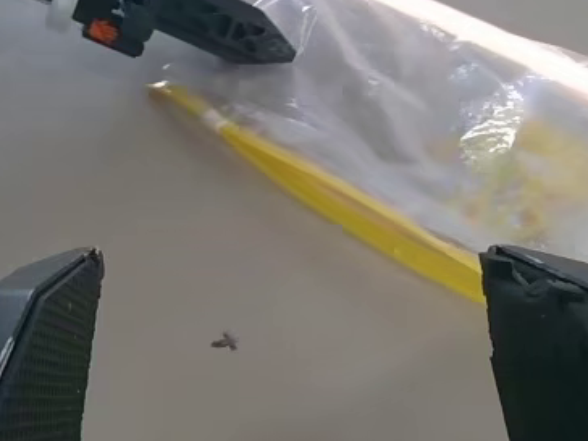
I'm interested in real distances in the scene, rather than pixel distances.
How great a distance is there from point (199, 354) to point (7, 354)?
15.0 centimetres

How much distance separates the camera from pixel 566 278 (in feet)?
0.27

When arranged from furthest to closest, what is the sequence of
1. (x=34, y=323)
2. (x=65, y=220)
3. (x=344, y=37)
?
(x=344, y=37), (x=65, y=220), (x=34, y=323)

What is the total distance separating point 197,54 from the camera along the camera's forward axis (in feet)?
1.10

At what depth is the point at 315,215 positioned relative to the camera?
26.9 centimetres

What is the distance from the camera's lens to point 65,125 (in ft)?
0.92

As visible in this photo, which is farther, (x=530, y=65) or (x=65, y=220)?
(x=530, y=65)

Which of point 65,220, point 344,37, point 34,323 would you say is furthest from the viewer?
point 344,37

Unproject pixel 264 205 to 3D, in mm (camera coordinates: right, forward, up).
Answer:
(-13, 267, 6)

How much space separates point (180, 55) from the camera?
33.3 centimetres

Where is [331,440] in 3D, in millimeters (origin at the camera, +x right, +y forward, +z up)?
(11, 196, -67)

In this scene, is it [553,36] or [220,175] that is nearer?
[220,175]

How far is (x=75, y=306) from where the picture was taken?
0.09m

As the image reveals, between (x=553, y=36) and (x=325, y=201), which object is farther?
(x=553, y=36)

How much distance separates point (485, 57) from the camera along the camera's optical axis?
0.37 m

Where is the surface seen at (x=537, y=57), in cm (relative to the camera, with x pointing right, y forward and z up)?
(14.1, 38.1, 9.5)

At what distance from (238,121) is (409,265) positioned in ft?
0.35

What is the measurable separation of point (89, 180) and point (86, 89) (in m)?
0.07

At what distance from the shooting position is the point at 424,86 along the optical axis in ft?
1.13

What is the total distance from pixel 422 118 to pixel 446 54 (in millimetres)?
66

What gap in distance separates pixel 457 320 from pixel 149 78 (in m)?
0.19

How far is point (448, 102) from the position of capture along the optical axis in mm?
336

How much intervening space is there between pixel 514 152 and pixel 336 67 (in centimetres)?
10.1
